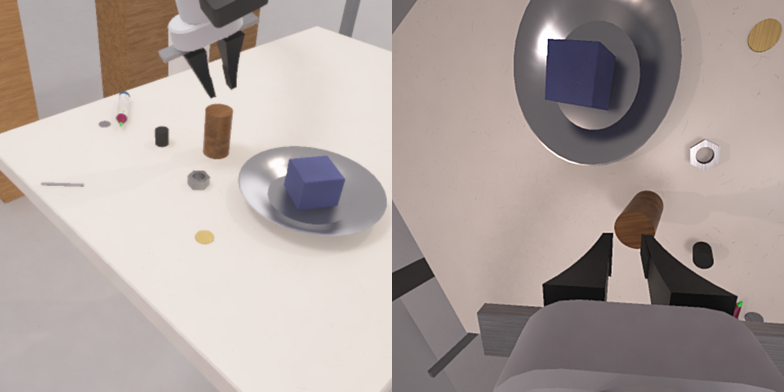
**Question:** Could you estimate how far the cap seen at [703, 255] is from the camera? (Unit: centimetres)
**Answer:** About 20.6 centimeters from the camera.

**Question:** Depth to point [615, 215], please. (Unit: centimetres)
**Answer:** I'd say 26.6 centimeters.

**Question:** 32 centimeters: is point [707, 100] farther than that from the camera?
**Answer:** No.

